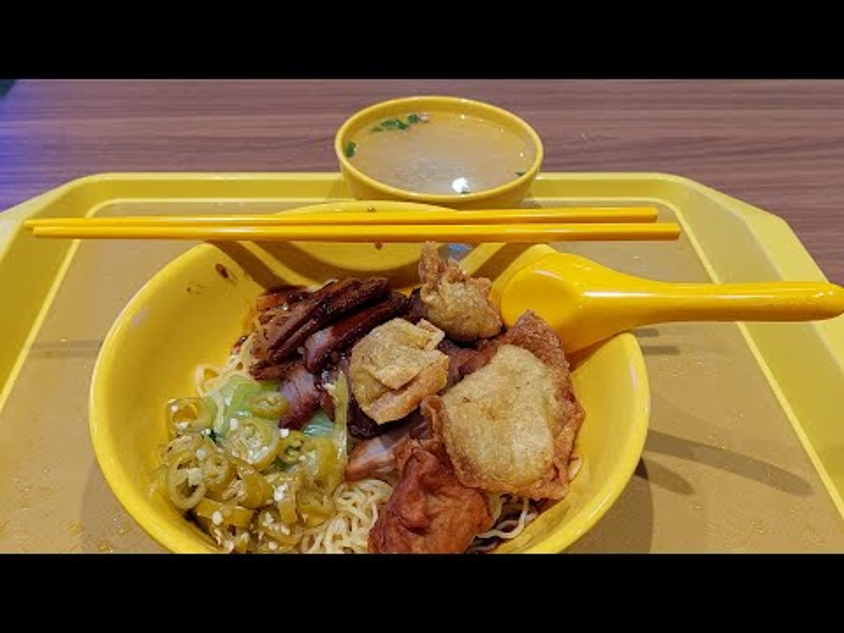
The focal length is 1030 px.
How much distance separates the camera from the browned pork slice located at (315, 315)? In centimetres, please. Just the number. 39.3
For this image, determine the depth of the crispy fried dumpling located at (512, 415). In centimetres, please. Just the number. 35.7
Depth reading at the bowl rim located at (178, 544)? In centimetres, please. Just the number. 31.3
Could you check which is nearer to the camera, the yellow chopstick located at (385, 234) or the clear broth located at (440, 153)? yellow chopstick
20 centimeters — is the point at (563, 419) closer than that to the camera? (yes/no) No.
